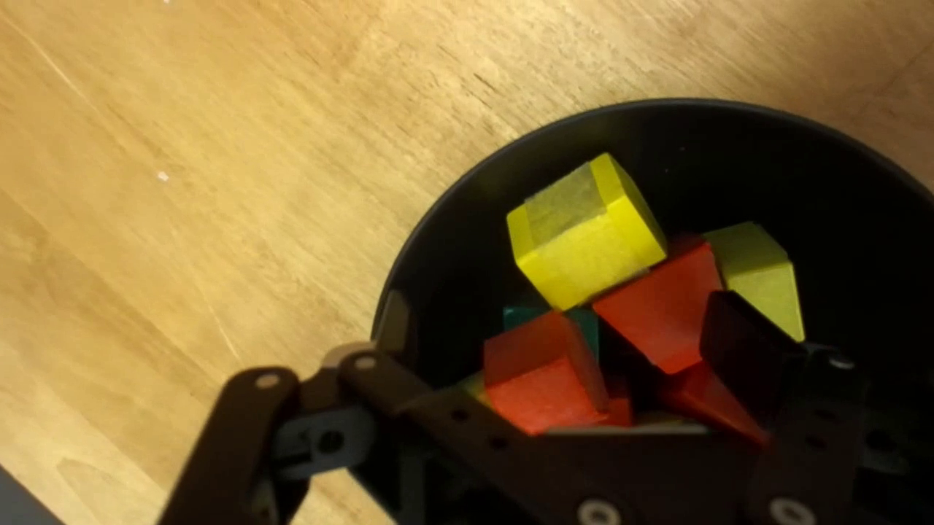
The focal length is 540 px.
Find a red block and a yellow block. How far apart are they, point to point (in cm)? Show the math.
Red block: at (660, 306), depth ≈ 16.5 cm
Yellow block: at (588, 238), depth ≈ 15.9 cm
Difference in the image plane ≈ 3.2 cm
Depth difference = 16.5 - 15.9 = 0.6 cm
Distance = sqrt(difference in the image plane^2 + depth difference^2) = sqrt(3.2^2 + 0.6^2) = 3.3 cm
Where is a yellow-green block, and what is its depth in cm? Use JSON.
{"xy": [766, 289], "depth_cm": 16.2}
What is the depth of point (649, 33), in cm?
19.0
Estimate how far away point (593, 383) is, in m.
0.172
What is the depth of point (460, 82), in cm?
20.8
